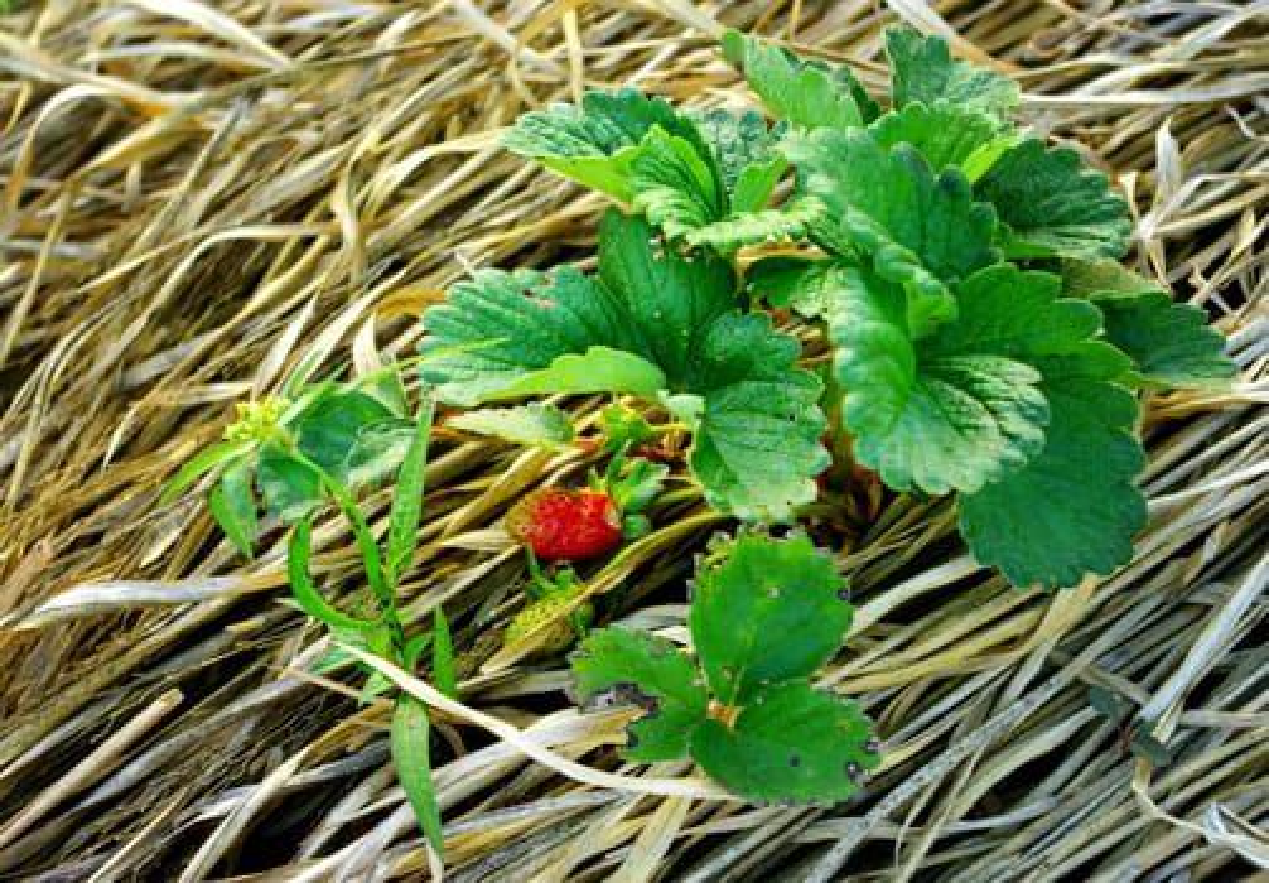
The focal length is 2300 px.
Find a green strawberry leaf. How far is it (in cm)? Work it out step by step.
Location: (642, 354)
Endpoints: (455, 288), (818, 425)
Span in pixels = sqrt((818 - 455)^2 + (425 - 288)^2) = 388 px
True span: about 10.4 cm
Depth = focal length * true span / span in pixels = 2300 * 10.4 / 388 = 61.6 cm
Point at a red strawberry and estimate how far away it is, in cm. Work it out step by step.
Location: (566, 523)
Endpoints: (508, 520), (619, 526)
Span in pixels = sqrt((619 - 508)^2 + (526 - 520)^2) = 111 px
True span: about 3.0 cm
Depth = focal length * true span / span in pixels = 2300 * 3.0 / 111 = 62.2 cm
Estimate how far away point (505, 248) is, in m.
0.728
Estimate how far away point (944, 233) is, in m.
0.586
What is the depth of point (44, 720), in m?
0.652
